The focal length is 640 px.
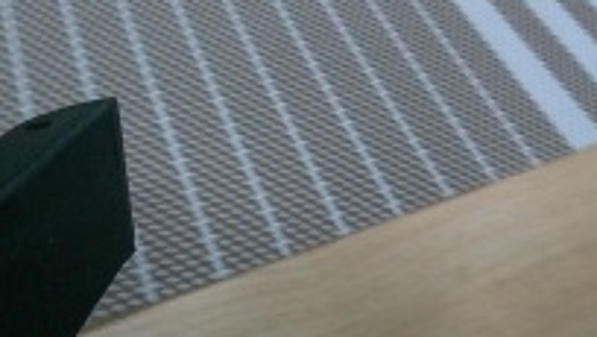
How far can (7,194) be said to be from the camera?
67 millimetres

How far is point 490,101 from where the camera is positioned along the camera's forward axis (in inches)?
6.26

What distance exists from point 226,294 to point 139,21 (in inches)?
3.01

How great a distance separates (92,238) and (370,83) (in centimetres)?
9.1

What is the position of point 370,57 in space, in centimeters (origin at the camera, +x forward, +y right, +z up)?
(16.4, 1.9, 2.9)

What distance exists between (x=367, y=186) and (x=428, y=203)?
1.4 centimetres

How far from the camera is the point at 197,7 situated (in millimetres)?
168

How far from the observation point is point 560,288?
12.9 cm

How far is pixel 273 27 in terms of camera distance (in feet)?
0.546

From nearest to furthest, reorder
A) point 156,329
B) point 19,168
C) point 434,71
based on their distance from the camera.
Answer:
point 19,168, point 156,329, point 434,71

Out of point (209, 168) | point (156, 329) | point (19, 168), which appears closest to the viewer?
point (19, 168)

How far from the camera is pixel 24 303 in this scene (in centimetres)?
7.2

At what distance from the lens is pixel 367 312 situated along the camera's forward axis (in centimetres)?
12.4

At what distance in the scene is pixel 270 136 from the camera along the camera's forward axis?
0.479 feet

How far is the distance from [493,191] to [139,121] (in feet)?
0.265

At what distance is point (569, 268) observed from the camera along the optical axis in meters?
0.133

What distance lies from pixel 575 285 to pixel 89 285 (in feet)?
0.315

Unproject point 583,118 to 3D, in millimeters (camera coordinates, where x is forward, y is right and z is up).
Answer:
(158, 75, 13)

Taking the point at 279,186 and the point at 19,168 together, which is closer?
the point at 19,168

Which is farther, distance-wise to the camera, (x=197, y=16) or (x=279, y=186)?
(x=197, y=16)

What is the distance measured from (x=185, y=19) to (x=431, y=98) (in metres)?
0.066

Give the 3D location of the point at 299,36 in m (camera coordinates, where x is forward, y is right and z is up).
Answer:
(0.165, 0.001, 0.035)
